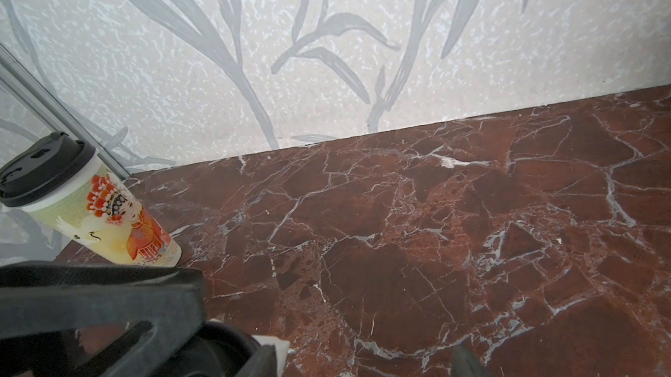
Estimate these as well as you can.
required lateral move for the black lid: left
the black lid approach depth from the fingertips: 18.8 cm
